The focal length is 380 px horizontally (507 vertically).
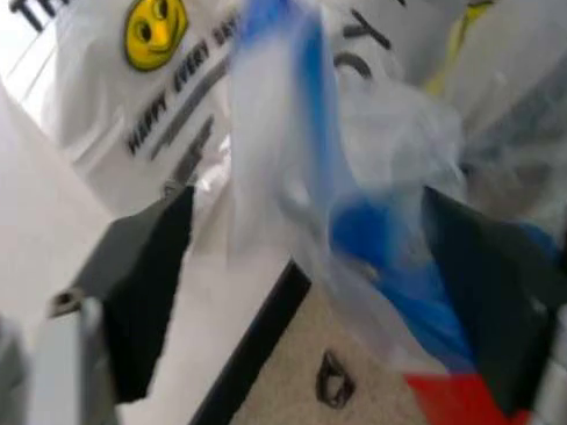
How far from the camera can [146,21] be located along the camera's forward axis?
0.428 meters

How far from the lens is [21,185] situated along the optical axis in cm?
37.3

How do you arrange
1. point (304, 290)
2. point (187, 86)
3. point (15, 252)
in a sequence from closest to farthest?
point (15, 252) < point (187, 86) < point (304, 290)

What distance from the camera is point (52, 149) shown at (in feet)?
1.270

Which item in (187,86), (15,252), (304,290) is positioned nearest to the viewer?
(15,252)

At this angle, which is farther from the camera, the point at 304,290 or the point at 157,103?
the point at 304,290

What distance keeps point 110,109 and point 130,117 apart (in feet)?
0.072

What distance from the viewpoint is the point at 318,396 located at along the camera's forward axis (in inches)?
18.07

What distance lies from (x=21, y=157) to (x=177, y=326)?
0.738ft

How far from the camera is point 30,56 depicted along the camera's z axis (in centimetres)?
35.5

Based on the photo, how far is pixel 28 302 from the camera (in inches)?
14.98

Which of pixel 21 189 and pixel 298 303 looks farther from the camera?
pixel 298 303

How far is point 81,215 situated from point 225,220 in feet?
0.572

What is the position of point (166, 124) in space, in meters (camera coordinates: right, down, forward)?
(-0.141, -0.079, 0.449)

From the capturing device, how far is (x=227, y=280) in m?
0.513

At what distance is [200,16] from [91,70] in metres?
0.130

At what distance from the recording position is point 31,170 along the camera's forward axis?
37.8cm

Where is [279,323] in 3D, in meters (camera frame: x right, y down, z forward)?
(-0.006, 0.123, 0.555)

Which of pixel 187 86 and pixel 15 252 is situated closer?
pixel 15 252

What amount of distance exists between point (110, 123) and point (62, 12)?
9.2cm

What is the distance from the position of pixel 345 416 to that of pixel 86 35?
0.418m

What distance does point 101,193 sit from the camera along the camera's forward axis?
39.3 centimetres

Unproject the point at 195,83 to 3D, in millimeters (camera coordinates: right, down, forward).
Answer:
(-111, -124, 473)
